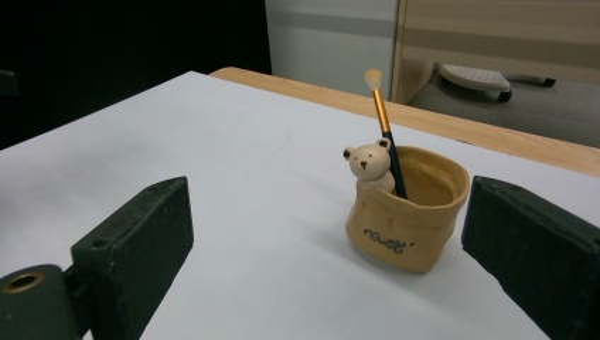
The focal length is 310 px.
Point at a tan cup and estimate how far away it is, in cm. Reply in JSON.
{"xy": [401, 230], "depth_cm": 21.8}
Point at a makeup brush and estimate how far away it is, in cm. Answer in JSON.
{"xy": [396, 172], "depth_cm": 24.2}
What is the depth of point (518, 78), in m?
1.858
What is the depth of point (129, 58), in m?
1.197
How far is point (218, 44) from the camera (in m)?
1.580
